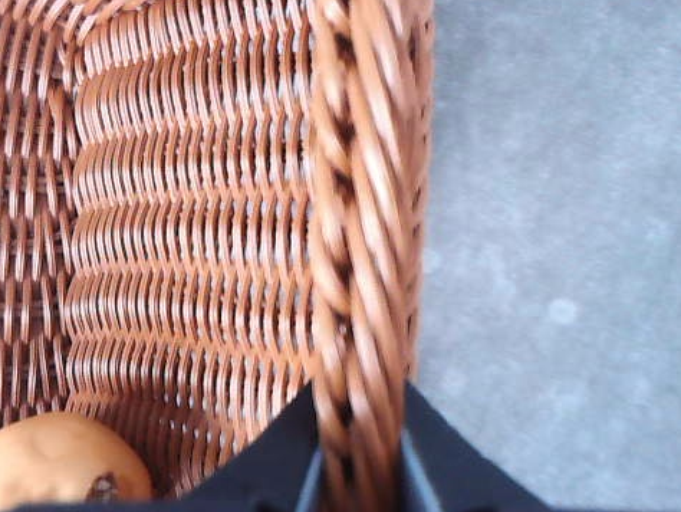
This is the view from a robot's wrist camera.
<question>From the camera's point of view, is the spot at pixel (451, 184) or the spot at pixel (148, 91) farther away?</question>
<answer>spot at pixel (451, 184)</answer>
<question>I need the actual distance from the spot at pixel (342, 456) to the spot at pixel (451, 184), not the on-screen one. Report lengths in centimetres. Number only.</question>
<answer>21</answer>
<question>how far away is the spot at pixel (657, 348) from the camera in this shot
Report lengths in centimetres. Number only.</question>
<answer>25</answer>
